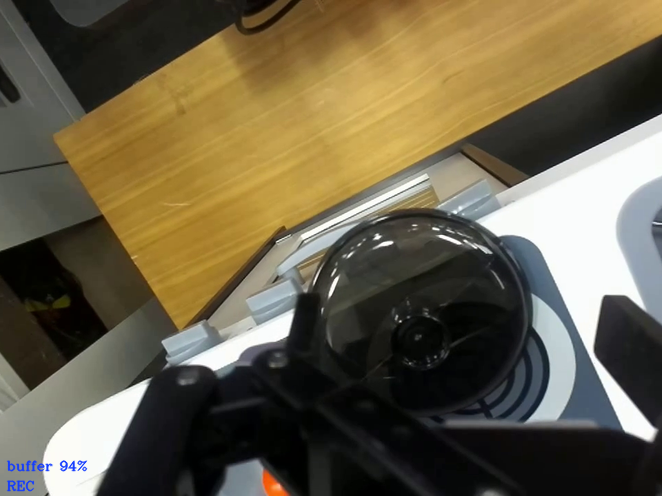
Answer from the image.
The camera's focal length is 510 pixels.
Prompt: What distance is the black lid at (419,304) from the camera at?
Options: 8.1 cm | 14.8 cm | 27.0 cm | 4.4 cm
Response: 27.0 cm

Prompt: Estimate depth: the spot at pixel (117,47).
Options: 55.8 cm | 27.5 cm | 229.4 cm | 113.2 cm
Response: 113.2 cm

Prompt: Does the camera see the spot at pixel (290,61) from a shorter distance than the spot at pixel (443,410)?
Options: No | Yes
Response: No

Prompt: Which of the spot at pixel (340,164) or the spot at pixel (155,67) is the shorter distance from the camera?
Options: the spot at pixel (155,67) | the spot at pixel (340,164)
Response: the spot at pixel (340,164)

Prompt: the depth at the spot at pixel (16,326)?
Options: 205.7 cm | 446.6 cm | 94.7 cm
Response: 94.7 cm

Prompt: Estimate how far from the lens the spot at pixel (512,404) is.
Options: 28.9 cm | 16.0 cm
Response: 28.9 cm

